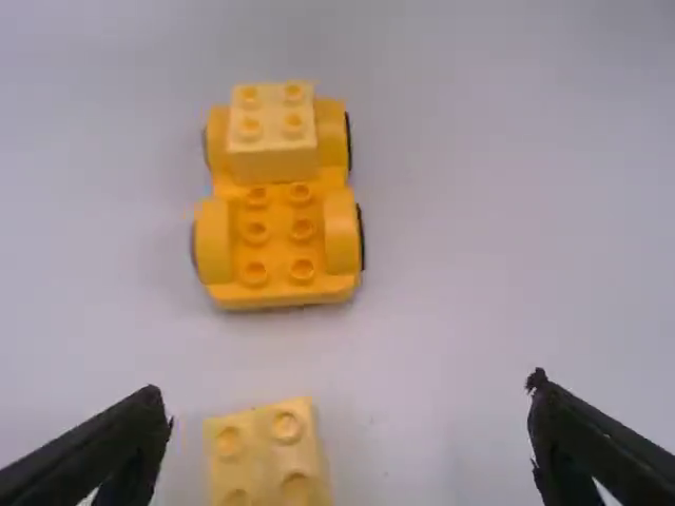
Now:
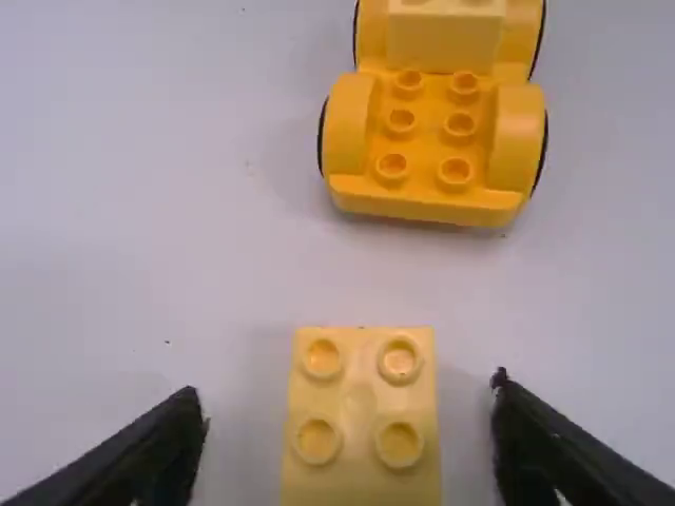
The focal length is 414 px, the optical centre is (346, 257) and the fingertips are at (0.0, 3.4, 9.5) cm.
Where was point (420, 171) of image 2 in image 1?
[277, 271]
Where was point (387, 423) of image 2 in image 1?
[285, 476]
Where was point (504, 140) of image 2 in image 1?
[331, 240]
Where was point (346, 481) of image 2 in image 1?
out of view
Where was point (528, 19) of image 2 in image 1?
[337, 133]
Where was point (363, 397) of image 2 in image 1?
[265, 461]
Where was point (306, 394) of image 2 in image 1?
[223, 473]
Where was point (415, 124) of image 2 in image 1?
[267, 233]
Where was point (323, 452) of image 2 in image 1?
out of view
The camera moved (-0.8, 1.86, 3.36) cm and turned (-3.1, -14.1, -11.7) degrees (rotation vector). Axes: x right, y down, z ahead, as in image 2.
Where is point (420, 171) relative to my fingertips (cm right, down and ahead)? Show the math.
Same point in image 1: (277, 271)
Lens distortion: small
Corrected for the turn = (277, 271) rotated by (3.1, 14.1, 11.7) degrees = (380, 245)
Shift in y = 245 - 171 = 74 px
Pixels from centre = 245 - 257 = -12 px
Depth = (focal length * move down - pixels from centre * move ahead) / shift = (414 * 1.86 - (-12) * 3.36) / 74 = (770.04 - (-40.32)) / 74 = 810.36 / 74 = 11.0 cm
Right of the camera = (x - centre x) * depth / focal length = (420 - 346) * 11.0 / 414 = 2.0 cm
Down from the camera = (y - centre y) * depth / focal length = (171 - 257) * 11.0 / 414 = -2.3 cm
Offset = (right, down, depth) - fingertips = (2.0, -2.3, 11.0) - (0.0, 3.4, 9.5) = (2.0, -5.7, 1.5) cm
Would closing now pinch that exact spot? no
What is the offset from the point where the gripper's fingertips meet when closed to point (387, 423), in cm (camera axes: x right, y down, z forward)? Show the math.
Same point in image 1: (285, 476)
Lens distortion: small
Corrected for the turn = (285, 476) rotated by (3.1, 14.1, 11.7) degrees = (348, 439)
Shift in x = 348 - 387 = -39 px
Pixels from centre = 348 - 346 = 2 px
Depth = (focal length * move right - pixels from centre * move ahead) / shift = (414 * (-0.8) - 2 * 3.36) / (-39) = (-331.2 - 6.72) / (-39) = -337.92 / (-39) = 8.7 cm
Right of the camera = (x - centre x) * depth / focal length = (387 - 346) * 8.7 / 414 = 0.9 cm
Down from the camera = (y - centre y) * depth / focal length = (423 - 257) * 8.7 / 414 = 3.5 cm
Offset = (right, down, depth) - fingertips = (0.9, 3.5, 8.7) - (0.0, 3.4, 9.5) = (0.9, 0.1, -0.8) cm
Would closing now pinch that exact spot? yes
